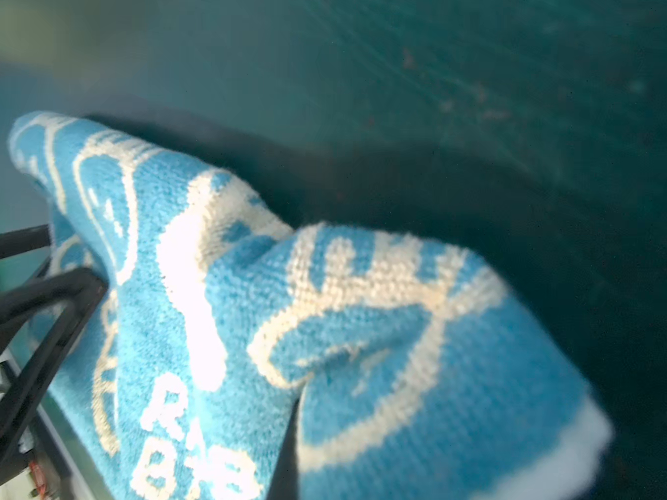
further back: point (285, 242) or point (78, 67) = point (78, 67)
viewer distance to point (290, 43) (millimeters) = 82
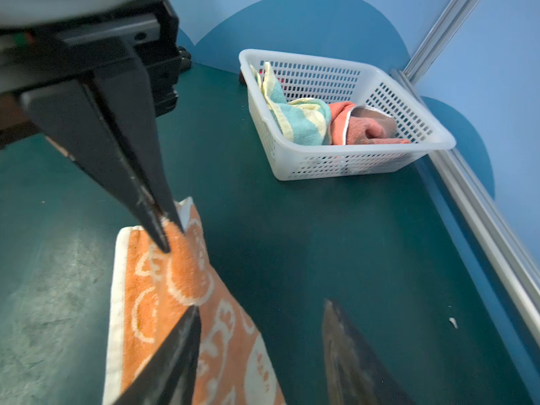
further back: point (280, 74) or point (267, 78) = point (280, 74)
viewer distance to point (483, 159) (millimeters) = 417
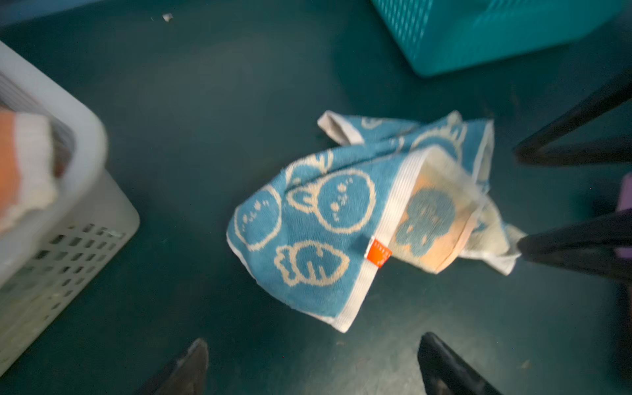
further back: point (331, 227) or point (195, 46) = point (195, 46)
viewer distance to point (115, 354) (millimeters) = 173
